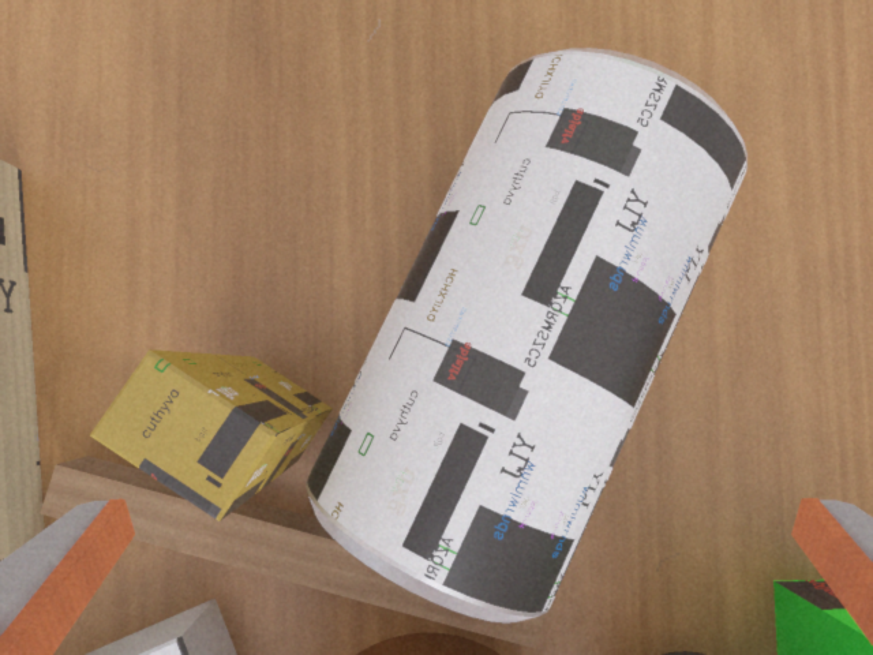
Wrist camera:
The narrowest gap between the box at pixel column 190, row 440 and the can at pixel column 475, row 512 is 0.2 inches.
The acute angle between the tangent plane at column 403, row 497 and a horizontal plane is 21 degrees.
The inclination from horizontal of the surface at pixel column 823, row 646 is 90 degrees.
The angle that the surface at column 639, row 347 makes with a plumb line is 52 degrees.
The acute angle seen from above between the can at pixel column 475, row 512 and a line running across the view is 64 degrees.
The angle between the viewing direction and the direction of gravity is 4 degrees.
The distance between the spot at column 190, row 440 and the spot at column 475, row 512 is 2.2 inches.
